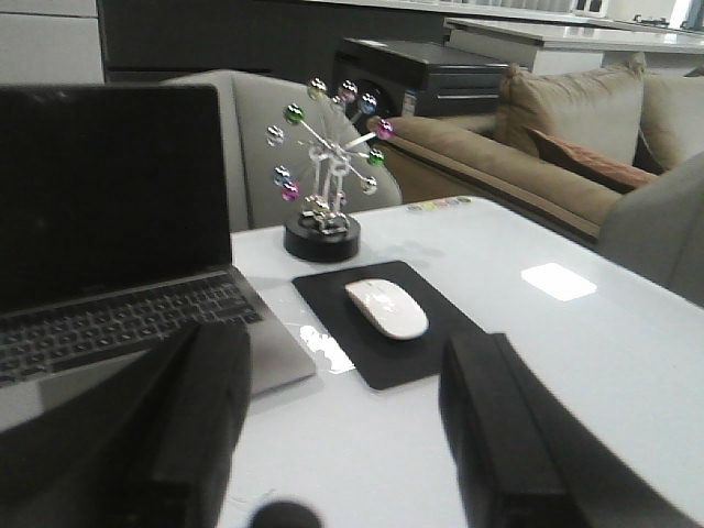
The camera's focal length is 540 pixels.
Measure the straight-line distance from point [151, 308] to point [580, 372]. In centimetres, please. 44.1 cm
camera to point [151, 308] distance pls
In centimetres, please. 55.4 cm
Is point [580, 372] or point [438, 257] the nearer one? point [580, 372]
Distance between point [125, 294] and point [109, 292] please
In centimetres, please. 1.8 cm
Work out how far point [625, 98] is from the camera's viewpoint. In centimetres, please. 203.2 cm
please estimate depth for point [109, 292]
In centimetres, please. 57.2 cm
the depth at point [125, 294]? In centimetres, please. 57.1 cm
